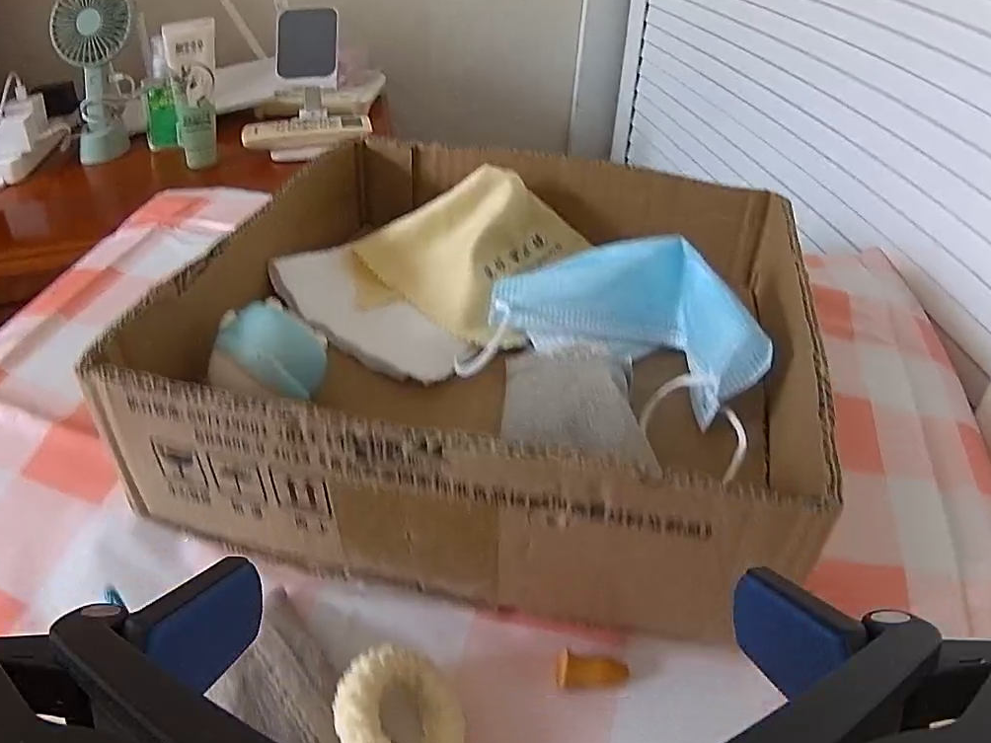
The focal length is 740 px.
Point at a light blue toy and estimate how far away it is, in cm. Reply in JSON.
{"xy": [274, 353], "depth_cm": 27.2}
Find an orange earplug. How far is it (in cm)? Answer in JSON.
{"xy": [588, 670], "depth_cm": 23.0}
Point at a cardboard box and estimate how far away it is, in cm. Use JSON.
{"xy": [486, 522], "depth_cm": 22.1}
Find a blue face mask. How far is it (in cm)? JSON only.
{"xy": [624, 305], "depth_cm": 33.0}
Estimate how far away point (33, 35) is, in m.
0.758
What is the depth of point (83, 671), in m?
0.071
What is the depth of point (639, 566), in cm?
21.8
